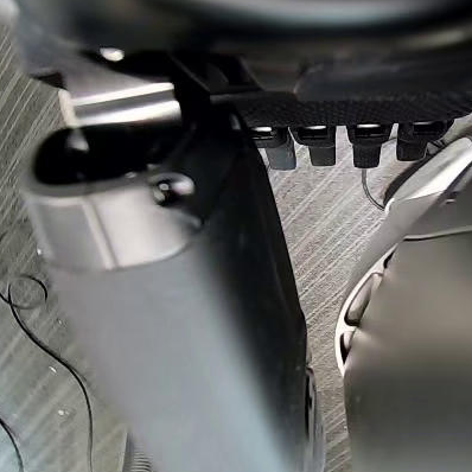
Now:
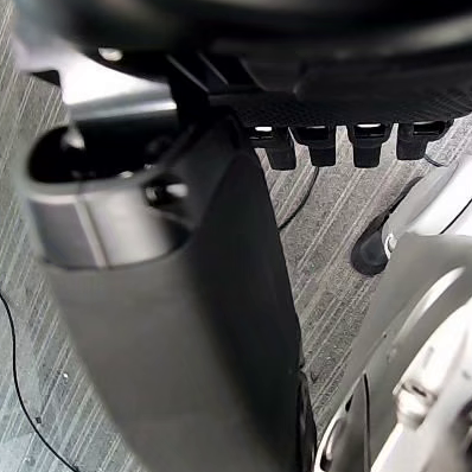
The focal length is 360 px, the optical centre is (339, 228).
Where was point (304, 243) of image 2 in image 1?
hidden
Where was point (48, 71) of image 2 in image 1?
on the gripper
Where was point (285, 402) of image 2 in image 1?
on the gripper
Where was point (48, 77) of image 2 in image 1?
on the gripper
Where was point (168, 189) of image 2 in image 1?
on the gripper
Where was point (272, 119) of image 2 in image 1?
on the gripper
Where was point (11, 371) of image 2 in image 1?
out of view
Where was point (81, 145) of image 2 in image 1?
on the gripper
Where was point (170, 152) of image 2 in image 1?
on the gripper
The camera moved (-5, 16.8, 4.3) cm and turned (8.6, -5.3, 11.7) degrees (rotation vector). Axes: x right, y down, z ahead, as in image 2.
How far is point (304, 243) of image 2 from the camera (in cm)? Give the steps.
Match in image 1: hidden, so can't triangulate
Depth ≈ 65.7 cm
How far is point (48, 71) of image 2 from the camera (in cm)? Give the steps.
Match in image 1: it moves with the camera, so can't triangulate
Depth ≈ 4.8 cm
